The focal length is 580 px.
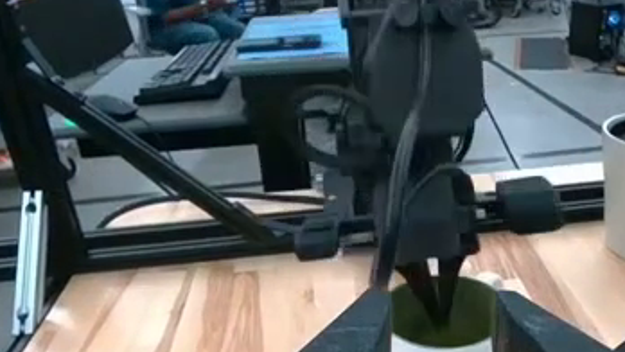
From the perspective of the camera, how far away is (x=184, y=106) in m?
1.120

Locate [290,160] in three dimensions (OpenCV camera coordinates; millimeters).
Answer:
(-36, -26, 1072)

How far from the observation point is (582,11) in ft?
16.262

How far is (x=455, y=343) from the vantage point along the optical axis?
0.384 metres

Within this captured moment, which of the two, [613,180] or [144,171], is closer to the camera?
[613,180]

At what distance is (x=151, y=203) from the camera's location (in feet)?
2.802

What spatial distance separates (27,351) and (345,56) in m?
0.660

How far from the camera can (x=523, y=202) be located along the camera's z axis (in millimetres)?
371

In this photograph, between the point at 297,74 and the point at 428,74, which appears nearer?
the point at 428,74

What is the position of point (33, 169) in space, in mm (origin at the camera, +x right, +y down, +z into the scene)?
(-294, -5, 663)

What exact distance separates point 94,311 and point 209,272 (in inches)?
4.88

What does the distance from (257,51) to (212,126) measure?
16.8 cm

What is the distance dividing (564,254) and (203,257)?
0.418 metres

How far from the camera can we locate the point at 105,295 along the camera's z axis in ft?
2.159

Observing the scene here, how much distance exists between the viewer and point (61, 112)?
2.131 feet

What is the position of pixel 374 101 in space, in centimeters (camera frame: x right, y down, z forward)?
(3.3, -3.8, 29.9)

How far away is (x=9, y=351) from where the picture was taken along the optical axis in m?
0.583

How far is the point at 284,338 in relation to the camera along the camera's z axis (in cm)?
54.6

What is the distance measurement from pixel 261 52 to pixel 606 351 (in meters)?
1.065

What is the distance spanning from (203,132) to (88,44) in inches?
122.49

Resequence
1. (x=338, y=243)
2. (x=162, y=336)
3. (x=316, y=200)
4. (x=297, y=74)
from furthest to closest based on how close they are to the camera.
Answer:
(x=297, y=74) > (x=316, y=200) > (x=162, y=336) > (x=338, y=243)

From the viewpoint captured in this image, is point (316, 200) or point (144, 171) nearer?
point (144, 171)

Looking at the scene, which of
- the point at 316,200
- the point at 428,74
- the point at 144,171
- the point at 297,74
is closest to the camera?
the point at 428,74
